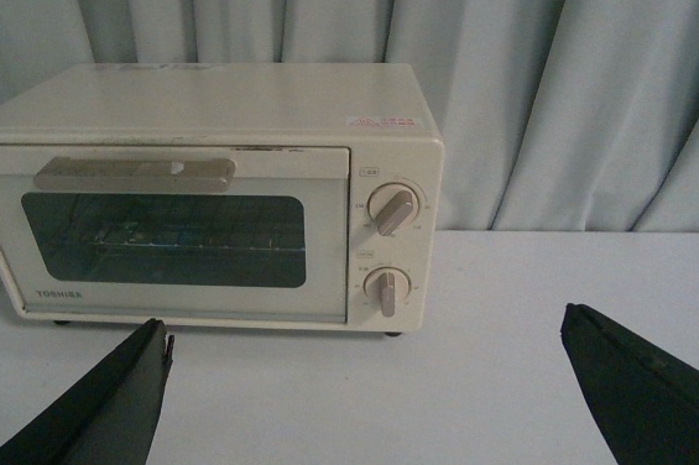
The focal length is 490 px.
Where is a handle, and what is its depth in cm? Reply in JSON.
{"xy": [168, 176], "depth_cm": 32.6}
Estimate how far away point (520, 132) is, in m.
0.537
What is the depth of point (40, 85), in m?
0.450
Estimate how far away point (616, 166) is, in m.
0.551
